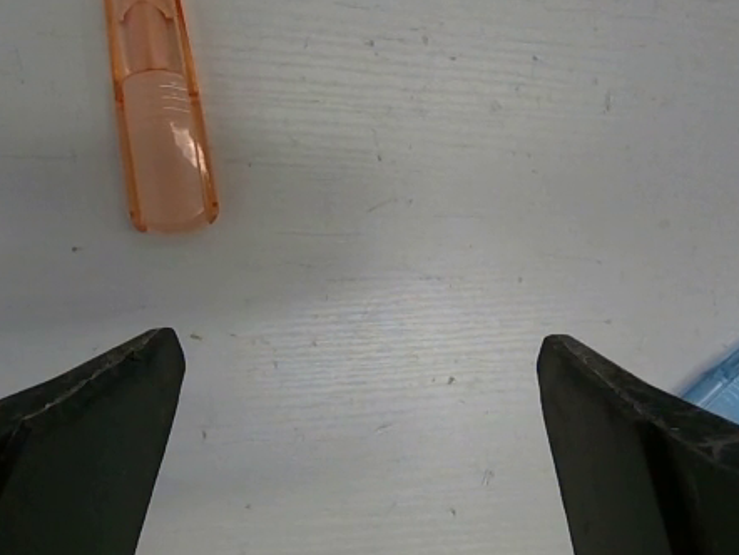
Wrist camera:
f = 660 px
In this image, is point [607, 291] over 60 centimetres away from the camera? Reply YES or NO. NO
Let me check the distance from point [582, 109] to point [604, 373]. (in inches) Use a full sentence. From point [582, 109] to point [604, 373] it is 5.9 inches.
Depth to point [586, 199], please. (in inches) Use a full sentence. The estimated depth of point [586, 199] from the camera is 9.6 inches.
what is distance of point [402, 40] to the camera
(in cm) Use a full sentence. The distance between the lens and point [402, 40] is 21.9 centimetres.
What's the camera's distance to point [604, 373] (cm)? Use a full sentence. In camera coordinates, point [604, 373] has a depth of 11.4 centimetres.
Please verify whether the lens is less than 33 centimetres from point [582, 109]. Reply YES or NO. YES
